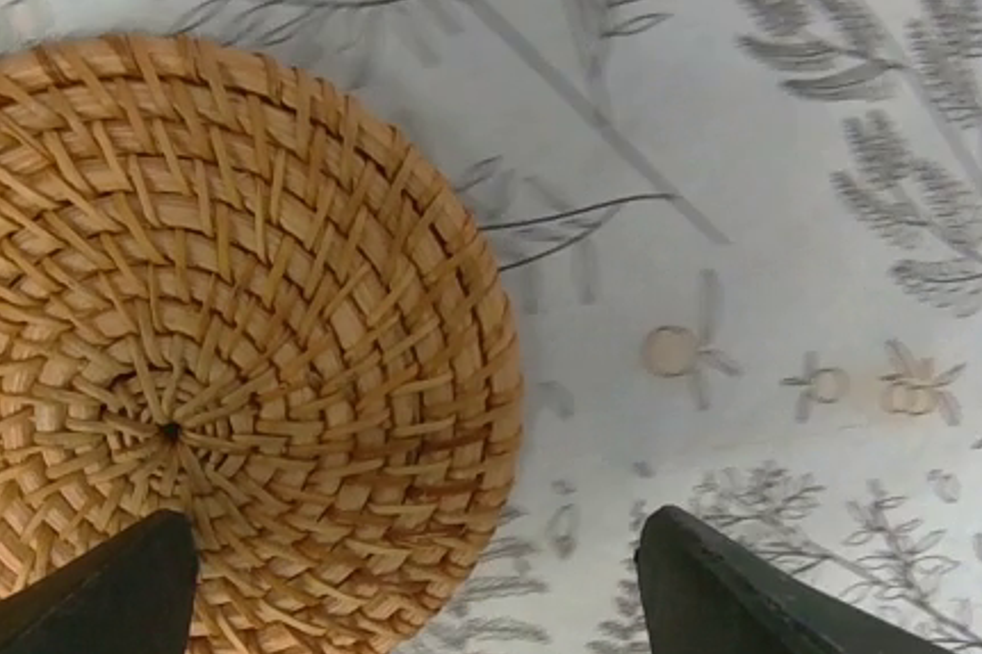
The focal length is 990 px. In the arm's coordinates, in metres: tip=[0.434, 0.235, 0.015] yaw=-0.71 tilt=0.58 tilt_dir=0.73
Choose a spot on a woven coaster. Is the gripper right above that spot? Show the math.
Woven coaster: pixel (151, 304)
Where the gripper would land: (412, 517)
Offset right in the picture ≈ -0.036 m
Offset up in the picture ≈ 0.035 m
Picture right, in the arm's axes = (cos(yaw), sin(yaw)) = (cos(-0.71), sin(-0.71)) = (0.758, -0.652)
Picture up, in the arm's axes = (-sin(yaw), cos(yaw)) = (0.652, 0.758)
Move = offset right × picture right + offset up × picture up = -0.036 × (0.758, -0.652) + 0.035 × (0.652, 0.758) = (-0.004, 0.050) m
New position = tip + move = (0.434, 0.235) + (-0.004, 0.050) = (0.430, 0.285) m
Distance to move = √((-0.004)² + 0.050²) = 0.050 m
Lined up (within 0.02 m)? 0.050 ≥ 0.02, so no
